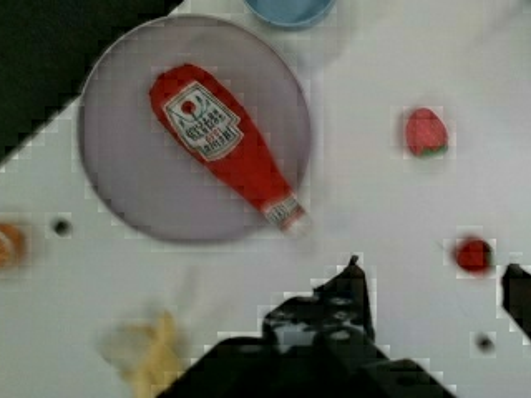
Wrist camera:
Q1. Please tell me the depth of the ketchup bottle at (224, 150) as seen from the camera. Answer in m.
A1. Around 0.511 m.

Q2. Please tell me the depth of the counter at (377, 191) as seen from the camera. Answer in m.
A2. Around 0.552 m.

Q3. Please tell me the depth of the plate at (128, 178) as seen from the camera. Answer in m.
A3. Around 0.544 m.

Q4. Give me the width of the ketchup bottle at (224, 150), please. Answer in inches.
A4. 2.6 in

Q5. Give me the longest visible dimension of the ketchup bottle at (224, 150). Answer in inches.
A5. 8.3 in, roughly.

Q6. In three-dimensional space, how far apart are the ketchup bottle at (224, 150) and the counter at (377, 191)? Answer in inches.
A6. About 6.5 in, straight-line.

